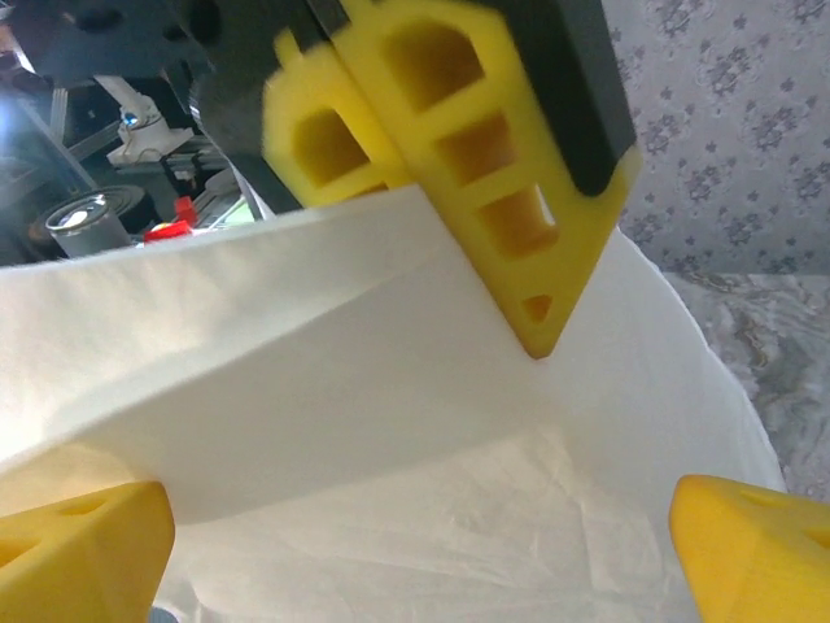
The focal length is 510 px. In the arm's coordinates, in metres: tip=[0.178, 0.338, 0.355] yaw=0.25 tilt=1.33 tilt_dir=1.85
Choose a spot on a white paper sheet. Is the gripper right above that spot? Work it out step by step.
White paper sheet: at (355, 440)
Going straight down, the gripper lands at: (430, 539)
Offset right in the picture: about -0.010 m
Offset up in the picture: about 0.005 m
Picture right, in the arm's axes = (cos(yaw), sin(yaw)) = (cos(0.25), sin(0.25)) = (0.969, 0.247)
Picture up, in the arm's axes = (-sin(yaw), cos(yaw)) = (-0.247, 0.969)
Move = offset right * picture right + offset up * picture up = -0.010 * (0.969, 0.247) + 0.005 * (-0.247, 0.969) = (-0.011, 0.002) m
New position = tip + move = (0.178, 0.338) + (-0.011, 0.002) = (0.167, 0.340) m
Distance to move = sqrt((-0.011)^2 + 0.002^2) = 0.011 m
Lined up (within 0.02 m)? 0.011 < 0.02, so yes
